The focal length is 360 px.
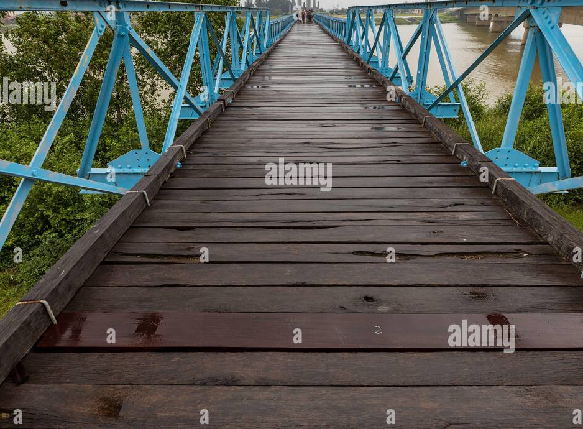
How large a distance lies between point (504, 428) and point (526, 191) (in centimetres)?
189

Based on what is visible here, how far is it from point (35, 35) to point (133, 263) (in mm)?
19294

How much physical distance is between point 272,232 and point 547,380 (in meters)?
1.70

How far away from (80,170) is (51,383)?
204cm

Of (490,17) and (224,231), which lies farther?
(490,17)

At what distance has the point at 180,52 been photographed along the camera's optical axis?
66.0 feet

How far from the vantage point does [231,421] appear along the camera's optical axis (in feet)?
4.52

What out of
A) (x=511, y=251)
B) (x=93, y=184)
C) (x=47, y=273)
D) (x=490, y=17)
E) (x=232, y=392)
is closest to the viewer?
(x=232, y=392)

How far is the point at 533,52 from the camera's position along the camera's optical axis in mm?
2788

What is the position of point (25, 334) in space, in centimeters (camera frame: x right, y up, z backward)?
(-115, -52, -161)

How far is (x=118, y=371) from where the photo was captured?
157cm

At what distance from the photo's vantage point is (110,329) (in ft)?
5.76

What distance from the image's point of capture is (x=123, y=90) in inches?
805

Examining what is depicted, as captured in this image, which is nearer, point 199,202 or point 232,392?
point 232,392

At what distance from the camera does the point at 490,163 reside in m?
3.11

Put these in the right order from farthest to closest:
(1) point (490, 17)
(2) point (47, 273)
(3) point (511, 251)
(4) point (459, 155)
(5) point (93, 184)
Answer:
(1) point (490, 17), (4) point (459, 155), (5) point (93, 184), (3) point (511, 251), (2) point (47, 273)

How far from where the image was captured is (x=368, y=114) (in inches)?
207

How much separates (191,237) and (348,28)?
1263cm

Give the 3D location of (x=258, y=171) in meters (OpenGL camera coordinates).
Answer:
(-0.32, 0.42, -3.53)

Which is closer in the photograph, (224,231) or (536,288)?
(536,288)

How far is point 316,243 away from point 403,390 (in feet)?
3.68

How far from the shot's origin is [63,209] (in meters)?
11.3

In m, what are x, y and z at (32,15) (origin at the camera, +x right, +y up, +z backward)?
(-11.78, 9.06, -16.50)
